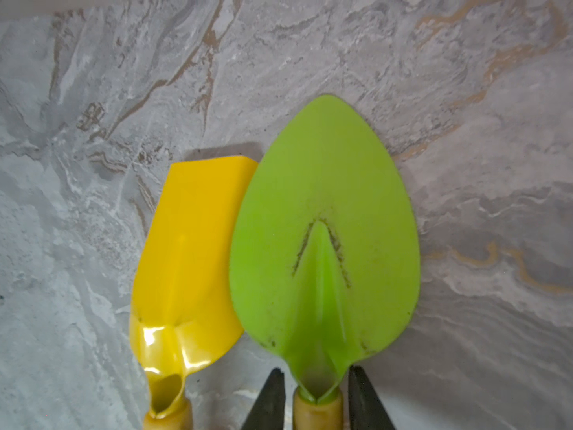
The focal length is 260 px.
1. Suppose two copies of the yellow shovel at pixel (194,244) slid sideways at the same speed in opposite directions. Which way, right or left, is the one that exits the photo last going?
Right.
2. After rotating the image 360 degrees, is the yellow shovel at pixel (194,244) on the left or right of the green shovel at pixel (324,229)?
Left.
